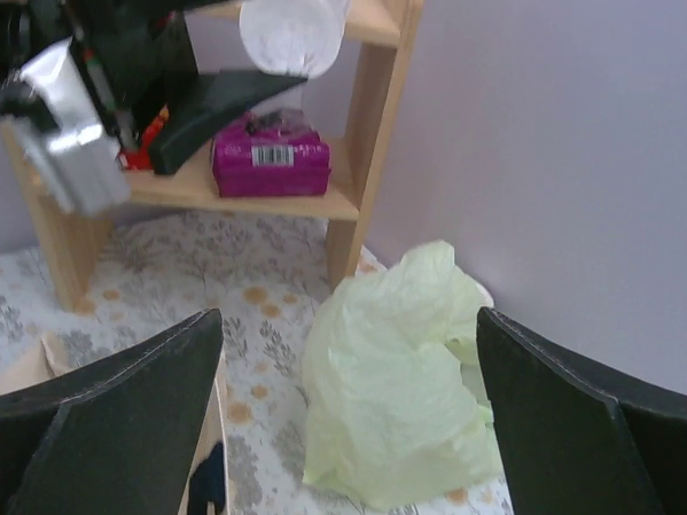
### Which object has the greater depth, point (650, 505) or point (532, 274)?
point (532, 274)

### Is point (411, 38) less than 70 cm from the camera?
yes

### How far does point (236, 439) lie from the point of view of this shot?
54.2 cm

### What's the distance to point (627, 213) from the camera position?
49.0 cm

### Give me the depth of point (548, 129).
53.4 cm

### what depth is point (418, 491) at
48.7 cm

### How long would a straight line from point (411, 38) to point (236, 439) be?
48.5 cm

